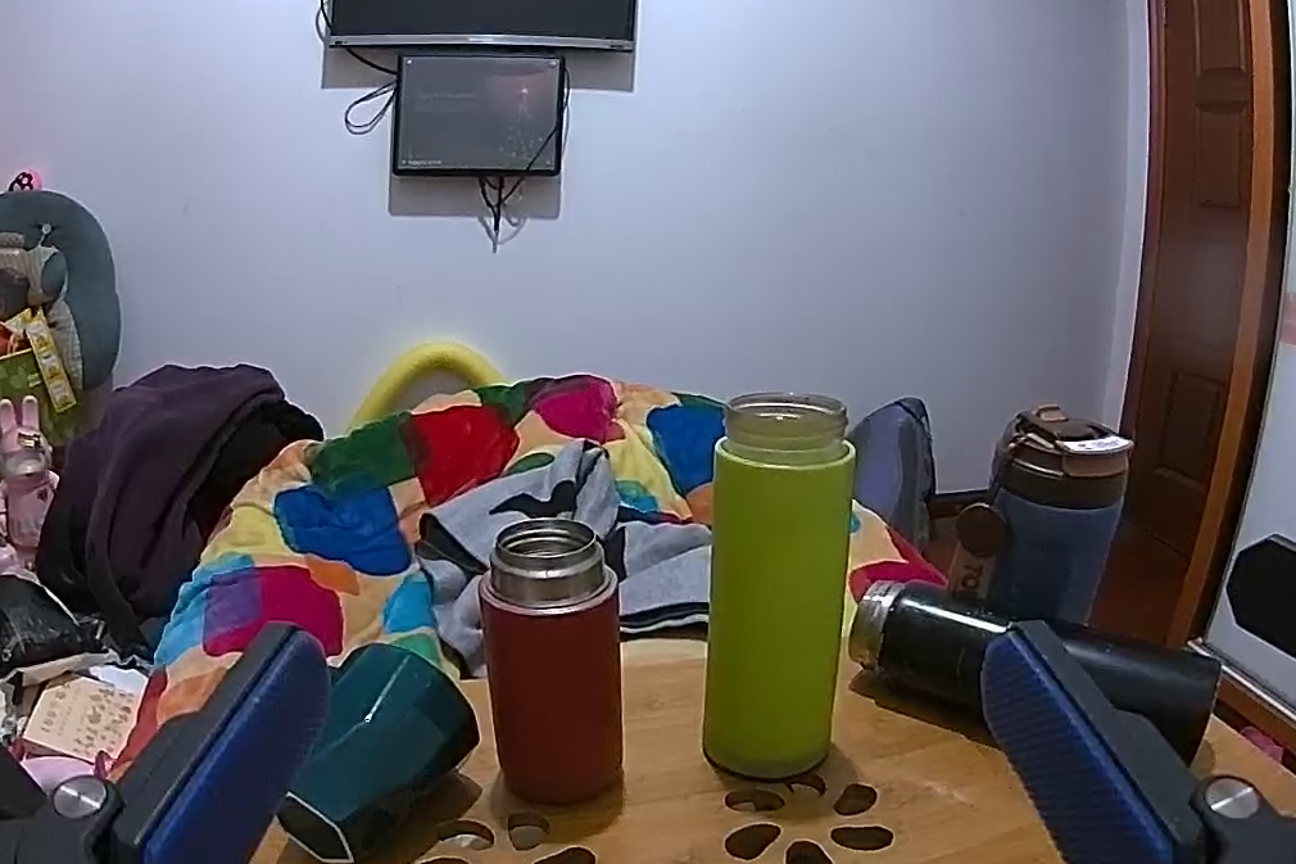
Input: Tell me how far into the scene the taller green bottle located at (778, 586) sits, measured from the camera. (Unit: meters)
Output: 0.334m.
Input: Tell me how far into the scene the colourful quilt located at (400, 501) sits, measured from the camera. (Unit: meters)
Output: 0.903m.
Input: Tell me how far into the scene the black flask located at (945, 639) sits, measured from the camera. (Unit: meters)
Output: 0.392m.
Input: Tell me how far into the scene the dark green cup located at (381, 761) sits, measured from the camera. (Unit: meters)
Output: 0.289m.
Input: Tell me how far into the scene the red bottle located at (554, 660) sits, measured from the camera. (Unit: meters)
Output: 0.317m.
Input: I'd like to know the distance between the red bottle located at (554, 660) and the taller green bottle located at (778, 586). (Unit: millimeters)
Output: 101mm.
